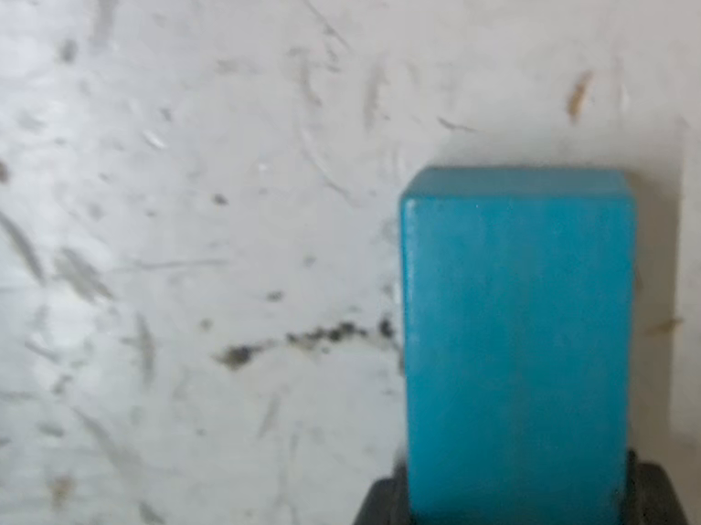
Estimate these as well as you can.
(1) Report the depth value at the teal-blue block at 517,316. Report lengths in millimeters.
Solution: 74 millimeters
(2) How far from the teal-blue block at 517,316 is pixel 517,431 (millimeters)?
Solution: 14 millimeters
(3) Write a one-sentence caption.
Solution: A blue block sits between dark gripper tips above a scuffed, pale surface.
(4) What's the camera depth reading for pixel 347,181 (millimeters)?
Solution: 85 millimeters
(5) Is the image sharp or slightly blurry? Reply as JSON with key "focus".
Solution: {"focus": "slightly blurry"}
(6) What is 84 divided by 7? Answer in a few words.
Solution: It is 12.
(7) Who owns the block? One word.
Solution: Unknown
